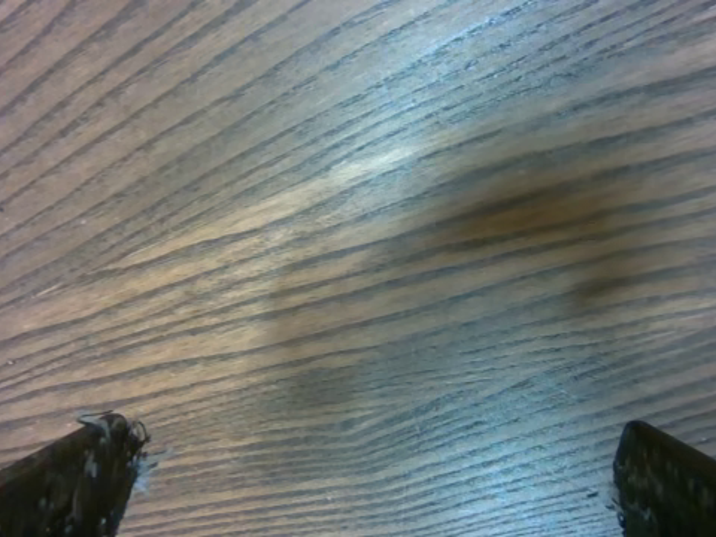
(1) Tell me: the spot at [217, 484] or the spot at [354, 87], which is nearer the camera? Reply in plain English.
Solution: The spot at [354, 87], it seems.
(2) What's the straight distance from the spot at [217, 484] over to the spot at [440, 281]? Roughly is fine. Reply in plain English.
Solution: I get 4 inches.
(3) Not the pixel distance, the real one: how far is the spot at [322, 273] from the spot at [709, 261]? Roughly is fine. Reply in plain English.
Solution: Best guess: 4 inches.
